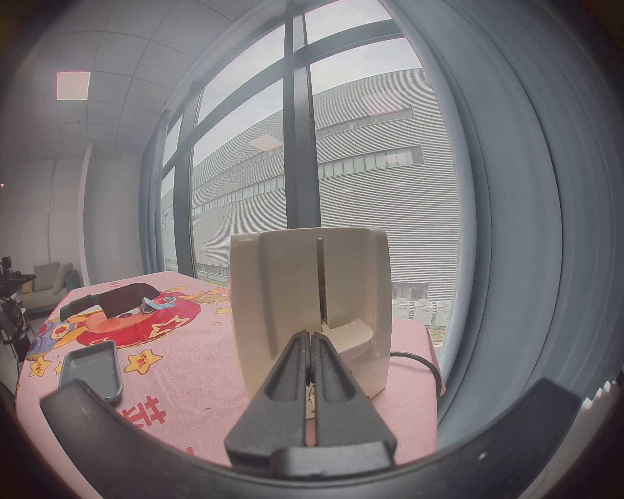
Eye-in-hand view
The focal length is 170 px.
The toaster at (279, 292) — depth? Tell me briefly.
Around 0.097 m.
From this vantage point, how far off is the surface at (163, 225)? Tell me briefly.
Estimated at 1.795 m.
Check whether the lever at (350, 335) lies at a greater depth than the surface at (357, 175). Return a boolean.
false
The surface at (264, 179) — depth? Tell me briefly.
Maybe 0.895 m.
